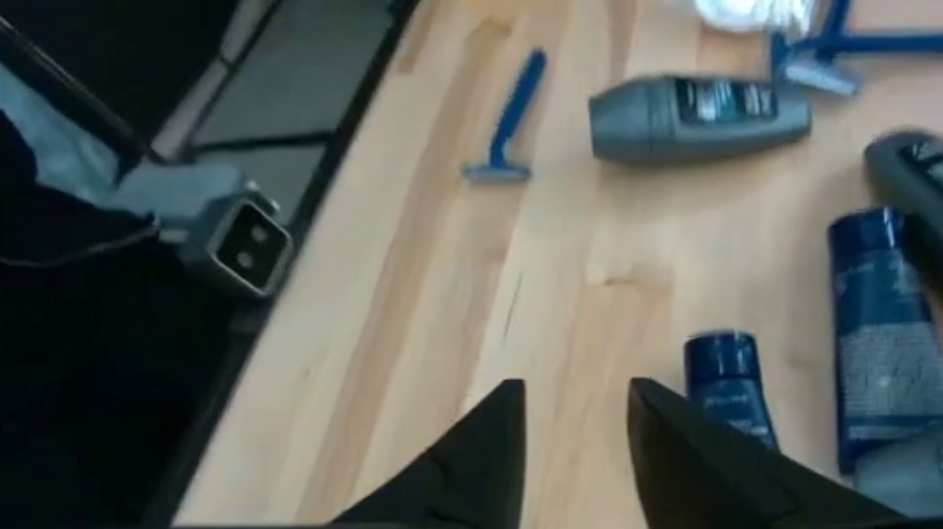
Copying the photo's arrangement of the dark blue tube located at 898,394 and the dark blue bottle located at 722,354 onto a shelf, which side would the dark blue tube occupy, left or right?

Right.

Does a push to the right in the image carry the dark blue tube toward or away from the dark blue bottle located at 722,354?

Away from.

